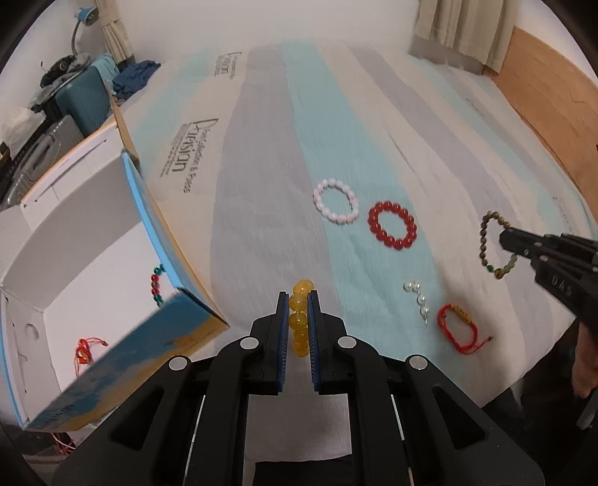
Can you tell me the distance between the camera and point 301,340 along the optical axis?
0.415ft

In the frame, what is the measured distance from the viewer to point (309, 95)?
52.3 centimetres

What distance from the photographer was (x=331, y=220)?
30.3 cm

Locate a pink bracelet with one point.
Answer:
(336, 202)

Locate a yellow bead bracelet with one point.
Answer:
(299, 322)

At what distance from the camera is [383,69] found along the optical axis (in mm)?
666

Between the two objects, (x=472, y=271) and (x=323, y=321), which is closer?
(x=323, y=321)

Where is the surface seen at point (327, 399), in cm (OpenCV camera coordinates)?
(3.2, 15.8, 19.8)

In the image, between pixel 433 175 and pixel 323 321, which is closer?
pixel 323 321

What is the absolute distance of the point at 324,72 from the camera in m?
0.618

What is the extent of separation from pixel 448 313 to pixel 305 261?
0.649 ft

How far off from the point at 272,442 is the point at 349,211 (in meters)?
0.306

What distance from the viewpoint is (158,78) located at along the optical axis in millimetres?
656

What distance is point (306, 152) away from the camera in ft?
1.254

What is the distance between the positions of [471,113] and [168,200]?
38.90 inches

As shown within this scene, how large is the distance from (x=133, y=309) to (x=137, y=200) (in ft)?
0.492

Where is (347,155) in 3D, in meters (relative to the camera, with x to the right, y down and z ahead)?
(0.090, -0.161, 0.381)

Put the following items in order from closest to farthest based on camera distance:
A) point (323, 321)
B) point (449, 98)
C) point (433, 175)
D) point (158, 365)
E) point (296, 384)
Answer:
point (323, 321), point (158, 365), point (296, 384), point (433, 175), point (449, 98)

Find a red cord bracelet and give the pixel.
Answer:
(459, 329)

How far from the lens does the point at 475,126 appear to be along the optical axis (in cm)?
51.8

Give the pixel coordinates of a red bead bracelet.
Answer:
(391,225)
